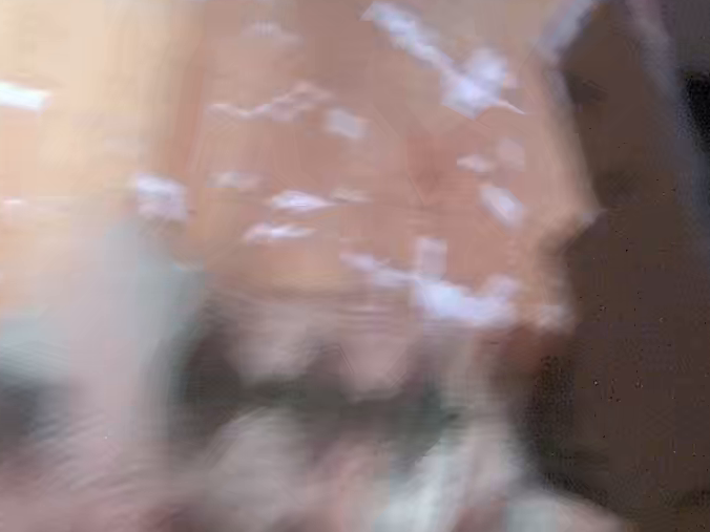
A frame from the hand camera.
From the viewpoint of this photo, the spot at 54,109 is 20 centimetres away.
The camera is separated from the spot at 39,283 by 19 centimetres.
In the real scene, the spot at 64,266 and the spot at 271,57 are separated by 7 centimetres, point to point.
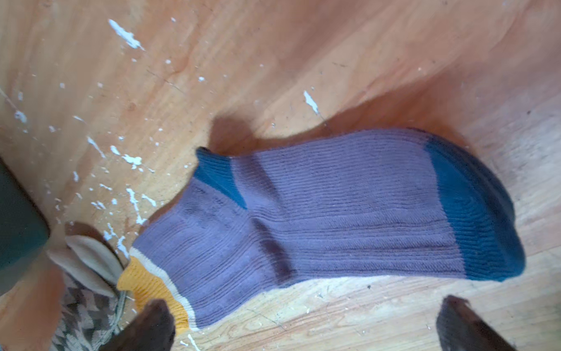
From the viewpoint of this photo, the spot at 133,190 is 25 centimetres away.
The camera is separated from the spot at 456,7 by 10 centimetres.
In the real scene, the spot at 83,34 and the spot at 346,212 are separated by 22 centimetres, point to point.
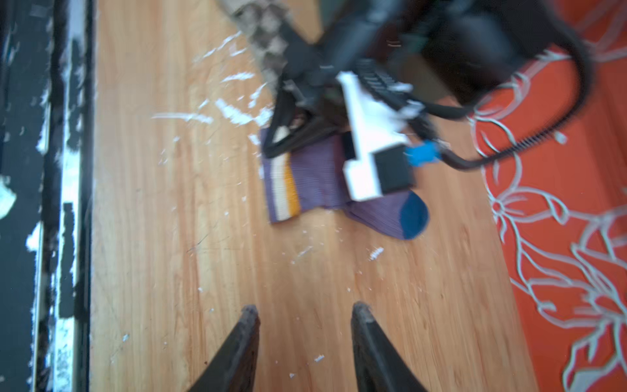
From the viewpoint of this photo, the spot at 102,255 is 16 centimetres away.
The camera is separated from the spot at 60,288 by 15 centimetres.
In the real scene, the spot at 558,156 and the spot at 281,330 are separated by 63 centimetres, point to point.
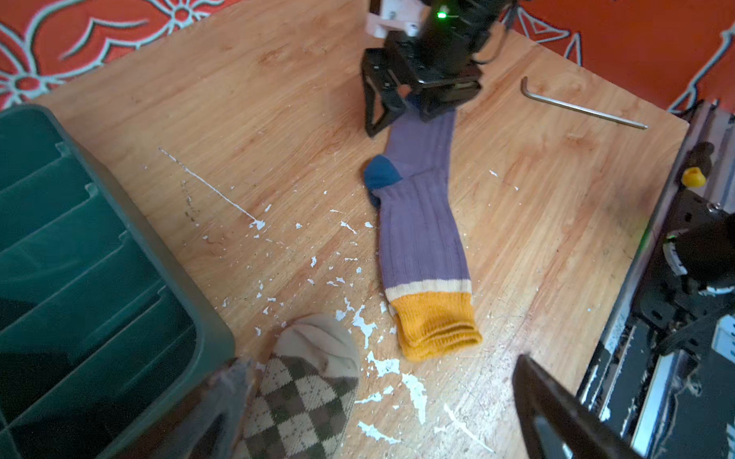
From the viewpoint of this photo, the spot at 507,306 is 28 centimetres away.
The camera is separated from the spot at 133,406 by 25 centimetres.
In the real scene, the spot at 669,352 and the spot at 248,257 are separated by 44 centimetres, point to point.
